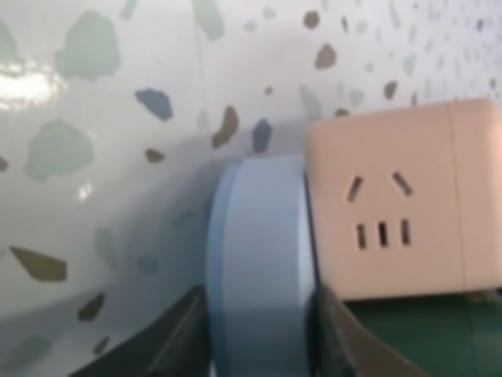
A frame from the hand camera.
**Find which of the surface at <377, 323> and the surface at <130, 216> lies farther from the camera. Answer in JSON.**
{"estimate": "surface at <130, 216>"}

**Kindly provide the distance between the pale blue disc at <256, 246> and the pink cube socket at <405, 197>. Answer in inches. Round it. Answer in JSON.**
{"estimate_in": 2}

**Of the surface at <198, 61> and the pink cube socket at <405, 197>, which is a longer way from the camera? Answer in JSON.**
{"estimate": "surface at <198, 61>"}

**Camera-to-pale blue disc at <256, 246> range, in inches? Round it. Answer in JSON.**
{"estimate_in": 5}

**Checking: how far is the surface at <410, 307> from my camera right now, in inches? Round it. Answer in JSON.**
{"estimate_in": 6}

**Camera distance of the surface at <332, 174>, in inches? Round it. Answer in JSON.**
{"estimate_in": 5}

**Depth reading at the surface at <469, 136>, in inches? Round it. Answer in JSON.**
{"estimate_in": 5}

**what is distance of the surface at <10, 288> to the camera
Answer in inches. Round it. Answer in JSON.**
{"estimate_in": 5}

